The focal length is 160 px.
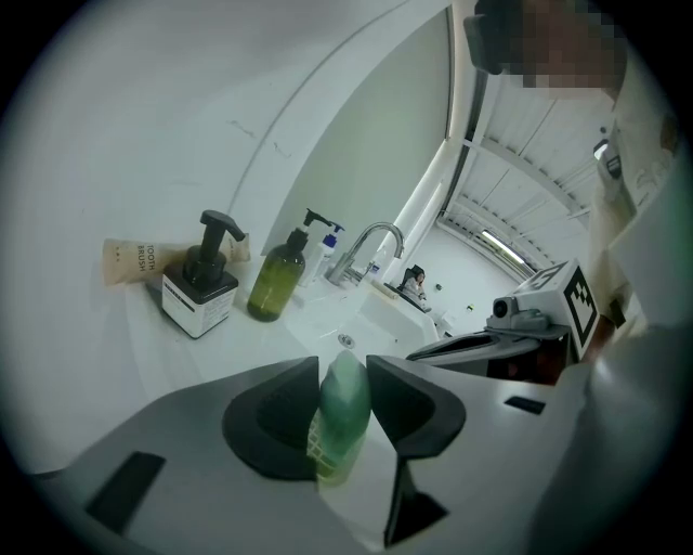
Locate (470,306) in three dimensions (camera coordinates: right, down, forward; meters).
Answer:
(3.300, 0.754, 3.663)

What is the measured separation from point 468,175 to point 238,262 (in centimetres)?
330.4

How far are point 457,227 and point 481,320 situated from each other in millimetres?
2561

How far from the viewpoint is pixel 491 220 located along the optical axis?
8.357ft

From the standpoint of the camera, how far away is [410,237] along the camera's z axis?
2.60 m

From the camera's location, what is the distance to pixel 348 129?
0.34m

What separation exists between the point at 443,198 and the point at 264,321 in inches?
136.74

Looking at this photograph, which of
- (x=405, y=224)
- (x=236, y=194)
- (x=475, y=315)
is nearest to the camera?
(x=236, y=194)

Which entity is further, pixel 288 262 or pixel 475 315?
pixel 475 315

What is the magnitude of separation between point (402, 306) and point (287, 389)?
84.5cm

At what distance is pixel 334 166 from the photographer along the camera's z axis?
391 millimetres

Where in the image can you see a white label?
(193,315)

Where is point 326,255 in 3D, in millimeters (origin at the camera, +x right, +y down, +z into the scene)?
(-43, -51, 370)

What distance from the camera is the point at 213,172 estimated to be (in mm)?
156

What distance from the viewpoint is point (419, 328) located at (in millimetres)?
693

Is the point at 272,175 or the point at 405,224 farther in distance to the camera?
the point at 405,224

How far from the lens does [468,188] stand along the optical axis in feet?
7.76

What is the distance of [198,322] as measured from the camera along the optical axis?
132 mm
